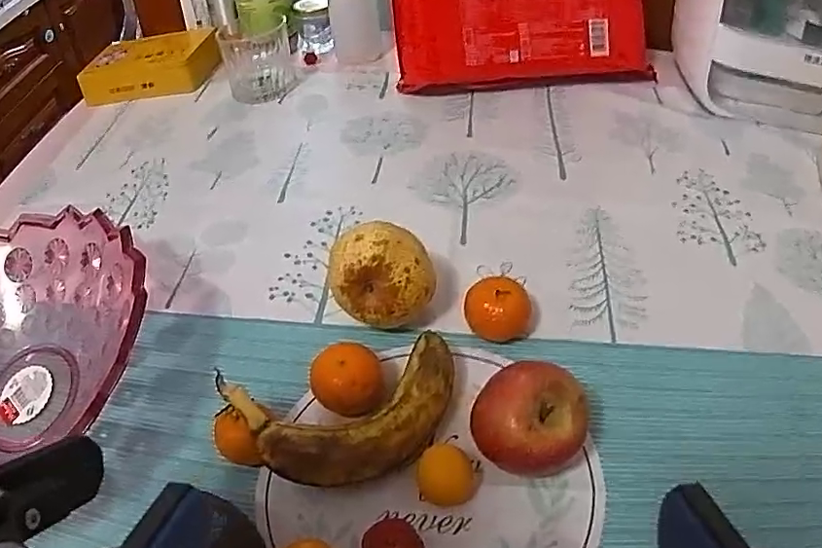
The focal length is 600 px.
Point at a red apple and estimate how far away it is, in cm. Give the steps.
Location: (530, 419)
Endpoints: (469, 418), (589, 418)
Size in pixels = 589 - 469 = 120 px
Physical size ≈ 6.6 cm
Depth = focal length * physical size / size in pixels = 600 * 6.6 / 120 = 33.0 cm
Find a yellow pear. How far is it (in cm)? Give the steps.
Location: (381, 275)
Endpoints: (329, 254), (433, 295)
Size in pixels = sqrt((433 - 329)^2 + (295 - 254)^2) = 112 px
Physical size ≈ 7.2 cm
Depth = focal length * physical size / size in pixels = 600 * 7.2 / 112 = 38.6 cm
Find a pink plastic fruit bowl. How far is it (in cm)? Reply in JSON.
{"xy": [15, 353], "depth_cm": 40.2}
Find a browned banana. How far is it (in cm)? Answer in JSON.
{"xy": [375, 421], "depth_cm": 32.9}
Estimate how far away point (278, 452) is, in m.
0.31
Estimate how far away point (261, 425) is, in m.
0.32
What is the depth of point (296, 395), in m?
0.38
